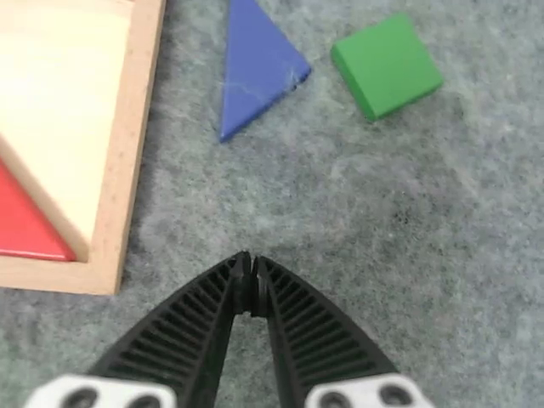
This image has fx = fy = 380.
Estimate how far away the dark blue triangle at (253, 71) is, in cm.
16.0
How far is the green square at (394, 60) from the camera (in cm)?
17.2
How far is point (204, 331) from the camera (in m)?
0.095
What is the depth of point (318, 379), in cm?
8.0
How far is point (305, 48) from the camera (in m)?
0.169
